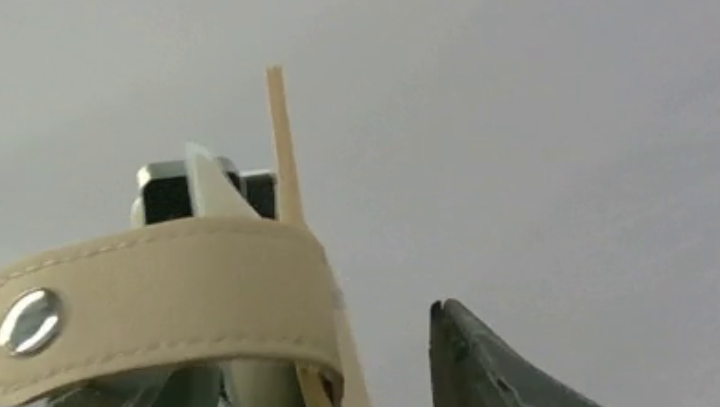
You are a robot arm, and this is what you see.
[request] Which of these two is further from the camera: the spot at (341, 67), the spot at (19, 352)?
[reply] the spot at (341, 67)
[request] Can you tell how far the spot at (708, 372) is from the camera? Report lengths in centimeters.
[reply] 66.5 cm
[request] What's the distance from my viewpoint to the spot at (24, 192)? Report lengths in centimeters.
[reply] 75.4 cm
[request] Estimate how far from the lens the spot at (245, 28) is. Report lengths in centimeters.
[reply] 75.0 cm
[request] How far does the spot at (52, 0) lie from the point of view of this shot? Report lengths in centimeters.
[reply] 77.8 cm
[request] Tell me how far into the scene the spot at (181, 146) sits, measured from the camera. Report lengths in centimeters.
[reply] 74.3 cm
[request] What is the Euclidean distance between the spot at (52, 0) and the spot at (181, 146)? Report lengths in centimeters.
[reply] 20.3 cm
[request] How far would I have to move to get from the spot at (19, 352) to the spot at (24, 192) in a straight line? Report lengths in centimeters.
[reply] 70.9 cm
